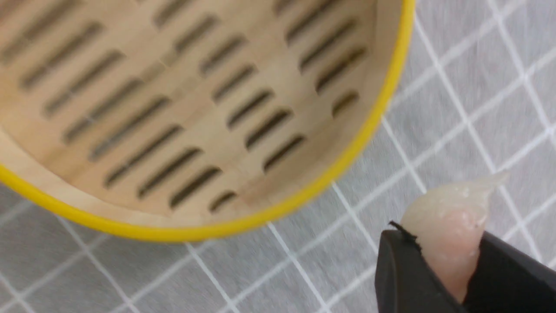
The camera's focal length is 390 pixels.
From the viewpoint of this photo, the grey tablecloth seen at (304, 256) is 0.260m away.
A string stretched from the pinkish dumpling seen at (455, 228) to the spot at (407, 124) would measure 0.172m.
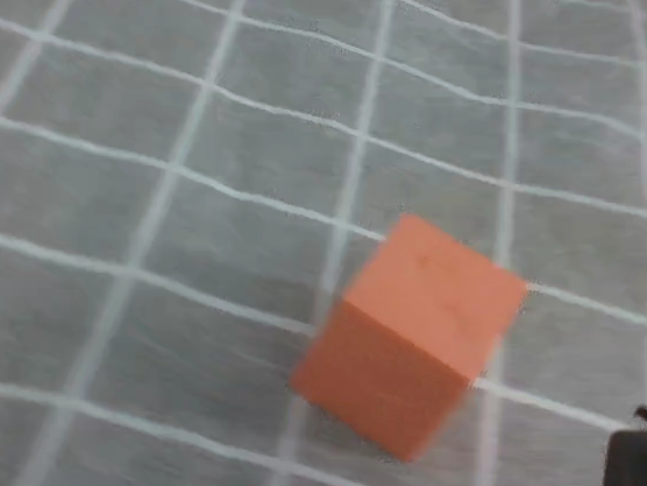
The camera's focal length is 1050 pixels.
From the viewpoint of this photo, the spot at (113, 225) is 0.256m away.
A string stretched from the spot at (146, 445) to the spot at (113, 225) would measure 0.061m.
